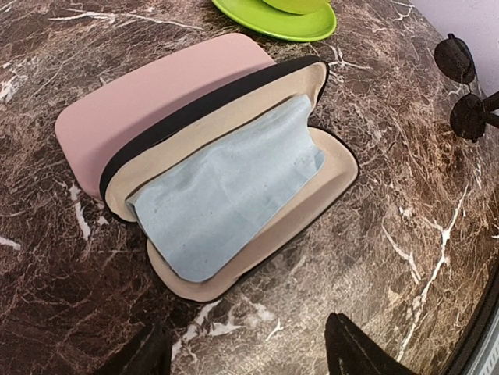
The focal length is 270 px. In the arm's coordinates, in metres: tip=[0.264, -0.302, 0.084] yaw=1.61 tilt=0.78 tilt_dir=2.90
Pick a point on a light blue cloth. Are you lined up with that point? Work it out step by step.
Light blue cloth: at (199, 211)
Spot straight below the gripper: (219, 309)
Gap right in the picture ≈ -0.015 m
Gap up in the picture ≈ 0.060 m
Picture right, in the arm's axes = (cos(yaw), sin(yaw)) = (cos(1.61), sin(1.61)) = (-0.039, 0.999)
Picture up, in the arm's axes = (-sin(yaw), cos(yaw)) = (-0.999, -0.039)
Move = gap right * picture right + gap up * picture up = -0.015 * (-0.039, 0.999) + 0.060 * (-0.999, -0.039) = (-0.059, -0.017) m
Goal = tip + move = (0.264, -0.302) + (-0.059, -0.017) = (0.205, -0.319) m
Distance to move = sqrt((-0.059)^2 + (-0.017)^2) = 0.061 m
Lined up (within 0.02 m)? 0.061 >= 0.02, so no
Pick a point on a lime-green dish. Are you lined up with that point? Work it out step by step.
Lime-green dish: at (255, 15)
Spot straight below the gripper: (219, 309)
Gap right in the picture ≈ 0.030 m
Gap up in the picture ≈ 0.270 m
Picture right, in the arm's axes = (cos(yaw), sin(yaw)) = (cos(1.61), sin(1.61)) = (-0.039, 0.999)
Picture up, in the arm's axes = (-sin(yaw), cos(yaw)) = (-0.999, -0.039)
Move = gap right * picture right + gap up * picture up = 0.030 * (-0.039, 0.999) + 0.270 * (-0.999, -0.039) = (-0.271, 0.019) m
Goal = tip + move = (0.264, -0.302) + (-0.271, 0.019) = (-0.007, -0.283) m
Distance to move = sqrt((-0.271)^2 + 0.019^2) = 0.272 m
Lined up (within 0.02 m)? 0.272 >= 0.02, so no
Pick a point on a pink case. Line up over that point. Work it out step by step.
Pink case: at (97, 124)
Spot straight below the gripper: (219, 309)
Gap right in the picture ≈ -0.082 m
Gap up in the picture ≈ 0.106 m
Picture right, in the arm's axes = (cos(yaw), sin(yaw)) = (cos(1.61), sin(1.61)) = (-0.039, 0.999)
Picture up, in the arm's axes = (-sin(yaw), cos(yaw)) = (-0.999, -0.039)
Move = gap right * picture right + gap up * picture up = -0.082 * (-0.039, 0.999) + 0.106 * (-0.999, -0.039) = (-0.103, -0.086) m
Goal = tip + move = (0.264, -0.302) + (-0.103, -0.086) = (0.161, -0.388) m
Distance to move = sqrt((-0.103)^2 + (-0.086)^2) = 0.134 m
Lined up already (within 0.02 m)? 0.134 >= 0.02, so no
